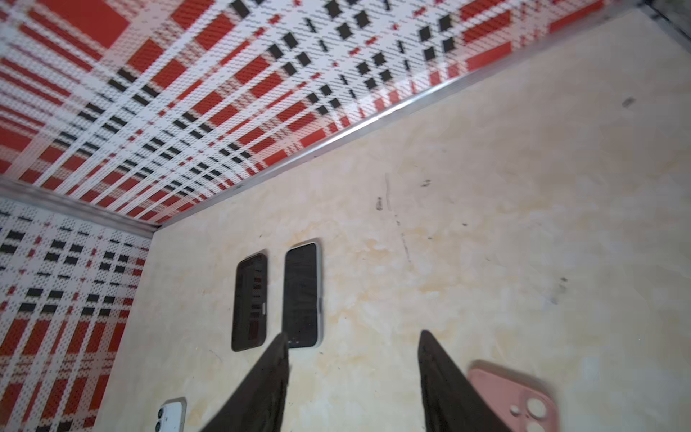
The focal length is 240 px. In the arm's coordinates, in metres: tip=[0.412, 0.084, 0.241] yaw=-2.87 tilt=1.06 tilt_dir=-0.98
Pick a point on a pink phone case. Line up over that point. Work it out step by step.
Pink phone case: at (502, 392)
Where the gripper would land: (446, 352)
Error right in the picture ≈ 0.046 m
Error up in the picture ≈ -0.033 m
Picture right, in the arm's axes = (cos(yaw), sin(yaw)) = (cos(-2.87), sin(-2.87)) = (-0.963, -0.268)
Picture up, in the arm's axes = (-sin(yaw), cos(yaw)) = (0.268, -0.963)
Move = error right × picture right + error up × picture up = 0.046 × (-0.963, -0.268) + (-0.033) × (0.268, -0.963) = (-0.053, 0.019) m
Target = tip + move = (0.412, 0.084) + (-0.053, 0.019) = (0.359, 0.103) m
Distance to move = √((-0.053)² + 0.019²) = 0.056 m
Lined up before the move (within 0.02 m)? 0.056 ≥ 0.02, so no
